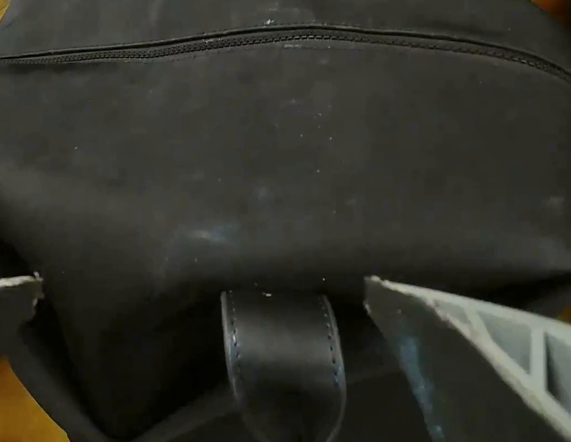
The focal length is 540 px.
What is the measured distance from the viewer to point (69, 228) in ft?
0.598

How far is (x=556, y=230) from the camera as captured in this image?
172 millimetres

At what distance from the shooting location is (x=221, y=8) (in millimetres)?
242

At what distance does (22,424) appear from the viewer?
44.8 centimetres

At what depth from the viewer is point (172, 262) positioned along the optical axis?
0.561 ft

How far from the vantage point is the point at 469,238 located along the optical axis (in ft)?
0.552

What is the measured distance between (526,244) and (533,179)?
0.025m

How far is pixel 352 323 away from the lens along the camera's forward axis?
177mm

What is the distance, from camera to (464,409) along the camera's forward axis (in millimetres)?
88

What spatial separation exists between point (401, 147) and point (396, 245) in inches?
1.45

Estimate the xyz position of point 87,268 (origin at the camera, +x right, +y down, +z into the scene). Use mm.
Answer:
(-67, 18, 179)

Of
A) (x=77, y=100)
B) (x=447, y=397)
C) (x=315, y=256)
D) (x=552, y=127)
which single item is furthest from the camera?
(x=77, y=100)

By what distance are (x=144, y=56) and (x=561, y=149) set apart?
17.1 centimetres

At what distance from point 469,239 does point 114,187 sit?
4.67 inches

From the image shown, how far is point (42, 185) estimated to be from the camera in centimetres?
19.1

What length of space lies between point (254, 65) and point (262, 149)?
4.6 centimetres

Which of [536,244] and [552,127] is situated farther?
[552,127]

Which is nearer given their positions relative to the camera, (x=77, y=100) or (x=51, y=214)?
(x=51, y=214)

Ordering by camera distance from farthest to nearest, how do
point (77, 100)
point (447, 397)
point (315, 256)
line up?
point (77, 100), point (315, 256), point (447, 397)

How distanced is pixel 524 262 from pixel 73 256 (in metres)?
0.144

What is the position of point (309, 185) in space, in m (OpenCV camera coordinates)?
(0.009, -0.011, 0.179)

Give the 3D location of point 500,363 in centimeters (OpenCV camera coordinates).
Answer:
(3.1, 2.0, 8.0)
